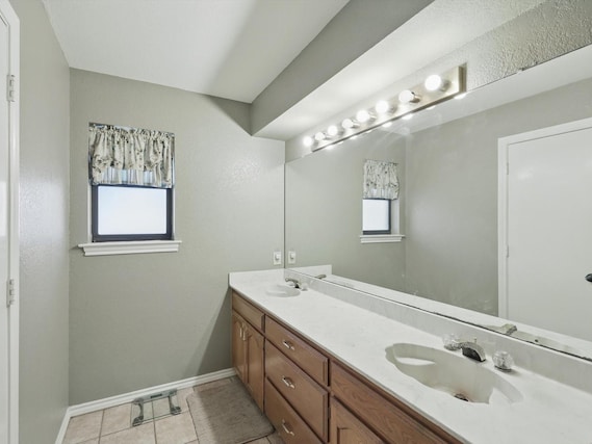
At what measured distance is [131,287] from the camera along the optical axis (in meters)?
2.24

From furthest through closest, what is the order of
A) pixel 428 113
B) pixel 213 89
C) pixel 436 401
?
pixel 213 89 → pixel 428 113 → pixel 436 401

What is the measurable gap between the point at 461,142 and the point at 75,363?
2.89m

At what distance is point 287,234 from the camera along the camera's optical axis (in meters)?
2.81

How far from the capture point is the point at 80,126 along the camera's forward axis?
2059 millimetres

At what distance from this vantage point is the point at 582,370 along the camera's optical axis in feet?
3.25

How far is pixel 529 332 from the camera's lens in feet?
3.84

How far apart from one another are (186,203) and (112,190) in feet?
1.89

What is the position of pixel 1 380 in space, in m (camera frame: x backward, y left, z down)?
(-0.98, 1.04, 0.56)

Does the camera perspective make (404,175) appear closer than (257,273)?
Yes

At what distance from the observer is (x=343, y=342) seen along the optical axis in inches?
53.1

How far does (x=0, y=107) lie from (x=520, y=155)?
6.52 feet

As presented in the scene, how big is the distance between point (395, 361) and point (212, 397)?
168 centimetres

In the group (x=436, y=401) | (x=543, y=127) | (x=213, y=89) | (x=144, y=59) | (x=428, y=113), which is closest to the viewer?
(x=436, y=401)

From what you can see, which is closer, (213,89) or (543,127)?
(543,127)

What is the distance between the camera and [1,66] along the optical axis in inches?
39.4

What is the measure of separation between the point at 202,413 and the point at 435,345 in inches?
68.1

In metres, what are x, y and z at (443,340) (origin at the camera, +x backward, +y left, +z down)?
(-1.35, -0.67, 0.54)

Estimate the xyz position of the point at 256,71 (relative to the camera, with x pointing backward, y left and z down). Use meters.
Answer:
(-2.13, 0.30, -1.12)

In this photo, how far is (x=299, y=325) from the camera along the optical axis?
5.06 ft

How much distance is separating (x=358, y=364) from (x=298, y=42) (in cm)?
181

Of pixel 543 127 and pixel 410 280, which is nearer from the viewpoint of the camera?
pixel 543 127

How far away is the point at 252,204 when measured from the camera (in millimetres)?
2685
